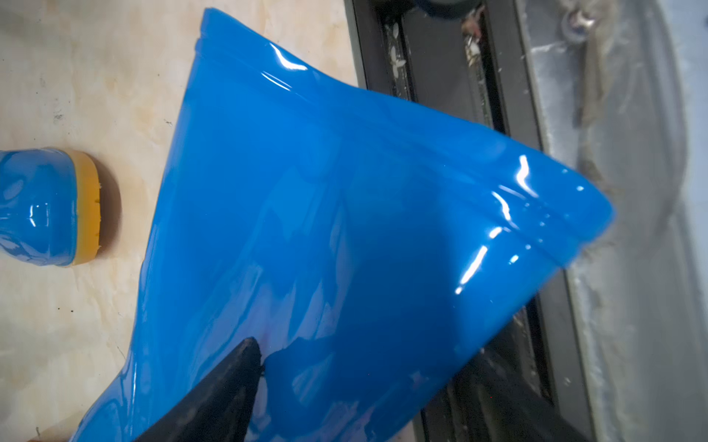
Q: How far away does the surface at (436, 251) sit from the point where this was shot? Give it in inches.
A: 3.6 inches
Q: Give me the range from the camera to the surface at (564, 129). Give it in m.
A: 0.082 meters
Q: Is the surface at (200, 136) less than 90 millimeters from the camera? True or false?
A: false
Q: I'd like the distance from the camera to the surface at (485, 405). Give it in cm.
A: 7.6 centimeters
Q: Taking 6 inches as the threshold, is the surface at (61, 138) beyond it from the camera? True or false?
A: true
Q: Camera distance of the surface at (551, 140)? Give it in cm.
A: 8.4 centimeters
